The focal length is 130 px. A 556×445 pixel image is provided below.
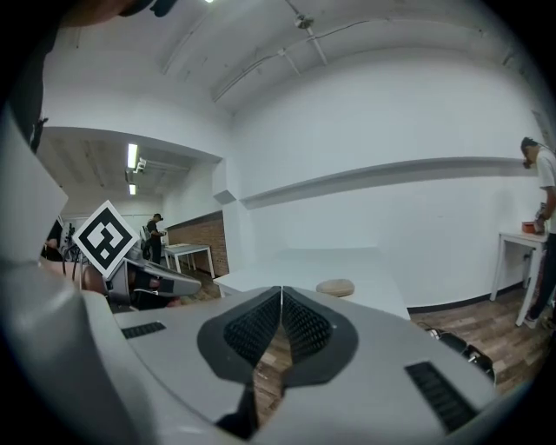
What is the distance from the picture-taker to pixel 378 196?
1109 millimetres

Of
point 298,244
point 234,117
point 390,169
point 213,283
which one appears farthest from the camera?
point 213,283

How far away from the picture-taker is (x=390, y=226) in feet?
3.470

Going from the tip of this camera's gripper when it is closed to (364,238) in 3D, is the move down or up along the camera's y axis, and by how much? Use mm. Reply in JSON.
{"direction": "down", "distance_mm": 94}

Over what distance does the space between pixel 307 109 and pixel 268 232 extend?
1.699 m

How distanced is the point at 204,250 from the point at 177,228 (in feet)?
8.098

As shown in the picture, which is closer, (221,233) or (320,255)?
(320,255)

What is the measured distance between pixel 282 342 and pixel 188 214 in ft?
12.299

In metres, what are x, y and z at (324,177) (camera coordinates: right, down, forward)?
(0.463, -0.486, 1.293)

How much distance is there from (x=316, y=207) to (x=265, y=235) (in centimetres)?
85.3

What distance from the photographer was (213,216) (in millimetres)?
2749

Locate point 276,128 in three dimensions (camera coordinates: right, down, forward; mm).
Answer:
(-47, -1278, 1518)

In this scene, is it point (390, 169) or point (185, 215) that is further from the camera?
point (185, 215)

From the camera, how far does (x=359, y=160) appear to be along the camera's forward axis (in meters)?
1.050

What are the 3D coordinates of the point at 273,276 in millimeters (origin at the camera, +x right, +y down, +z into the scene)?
(-46, 348, 830)

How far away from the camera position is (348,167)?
1107 mm

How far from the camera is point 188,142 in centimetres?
135.6

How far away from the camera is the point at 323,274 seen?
2.515ft

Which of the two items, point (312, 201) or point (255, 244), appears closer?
point (312, 201)

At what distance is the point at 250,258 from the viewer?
201.0cm

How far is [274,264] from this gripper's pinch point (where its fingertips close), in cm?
103.2

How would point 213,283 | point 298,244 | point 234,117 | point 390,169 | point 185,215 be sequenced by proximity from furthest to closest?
point 185,215, point 213,283, point 234,117, point 298,244, point 390,169

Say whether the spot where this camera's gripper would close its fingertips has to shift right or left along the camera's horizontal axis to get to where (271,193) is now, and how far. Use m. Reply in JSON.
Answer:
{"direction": "left", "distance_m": 0.113}

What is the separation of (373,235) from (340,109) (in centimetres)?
138.9

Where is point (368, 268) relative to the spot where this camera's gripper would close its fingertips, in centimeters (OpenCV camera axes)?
(55.6, 22.5, 59.5)

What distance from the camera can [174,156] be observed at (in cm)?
282.4

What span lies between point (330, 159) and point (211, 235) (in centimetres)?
282.1
